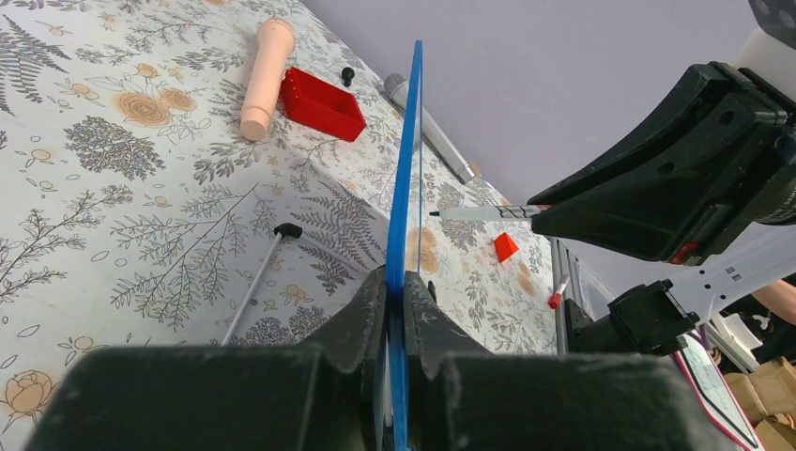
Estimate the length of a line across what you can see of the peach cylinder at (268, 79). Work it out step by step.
Real span ≈ 3.3 cm
Endpoints: (251, 76), (281, 82)
Apparent span = sqrt((281 - 251)^2 + (82 - 76)^2) = 31 px
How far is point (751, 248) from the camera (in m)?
0.46
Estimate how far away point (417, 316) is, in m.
0.10
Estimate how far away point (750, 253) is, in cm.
46.1
